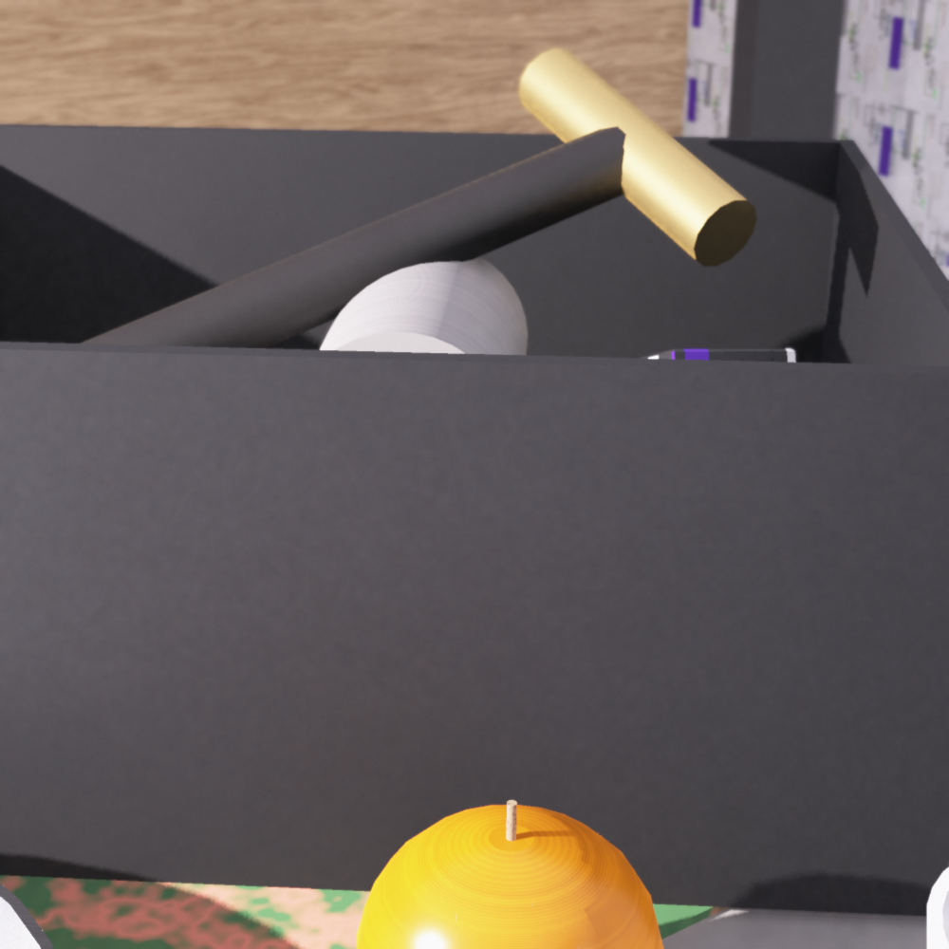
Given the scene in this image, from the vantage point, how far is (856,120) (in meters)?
4.343

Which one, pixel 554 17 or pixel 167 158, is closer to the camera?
pixel 167 158

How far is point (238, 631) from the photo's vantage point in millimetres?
491

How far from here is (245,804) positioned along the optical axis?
0.513m

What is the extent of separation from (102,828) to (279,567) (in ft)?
0.348

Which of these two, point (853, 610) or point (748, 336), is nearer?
point (853, 610)

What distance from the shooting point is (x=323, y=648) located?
1.612 ft

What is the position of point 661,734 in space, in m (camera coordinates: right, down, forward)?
(0.054, 0.074, 0.495)

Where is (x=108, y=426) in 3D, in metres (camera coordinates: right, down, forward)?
(-0.099, -0.013, 0.469)

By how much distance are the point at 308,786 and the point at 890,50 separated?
13.108ft

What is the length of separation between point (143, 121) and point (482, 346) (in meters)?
3.780

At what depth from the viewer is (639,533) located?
471 millimetres

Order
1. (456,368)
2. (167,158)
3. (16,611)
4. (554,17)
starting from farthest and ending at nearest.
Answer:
1. (554,17)
2. (167,158)
3. (16,611)
4. (456,368)

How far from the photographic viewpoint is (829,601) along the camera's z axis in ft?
1.559

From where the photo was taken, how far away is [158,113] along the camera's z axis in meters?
4.144

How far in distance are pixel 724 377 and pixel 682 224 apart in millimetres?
148

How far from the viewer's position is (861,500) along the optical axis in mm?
463
